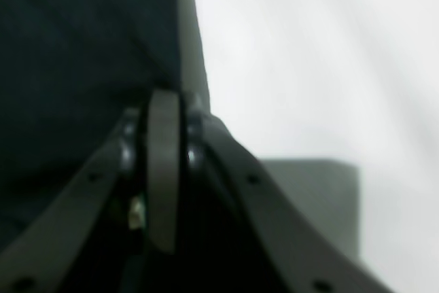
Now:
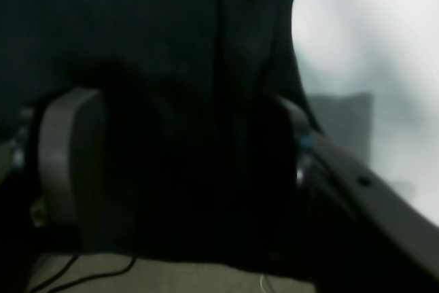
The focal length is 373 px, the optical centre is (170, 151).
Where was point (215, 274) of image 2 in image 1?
out of view
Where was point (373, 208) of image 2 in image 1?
on the gripper
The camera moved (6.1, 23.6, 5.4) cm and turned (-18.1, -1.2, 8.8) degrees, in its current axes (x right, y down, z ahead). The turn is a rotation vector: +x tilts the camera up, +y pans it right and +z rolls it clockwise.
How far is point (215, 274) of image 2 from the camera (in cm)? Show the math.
Match in image 1: out of view, so can't triangulate
Depth ≈ 105.8 cm
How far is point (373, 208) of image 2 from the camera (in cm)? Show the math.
Match in image 1: it moves with the camera, so can't triangulate
Depth ≈ 7.0 cm
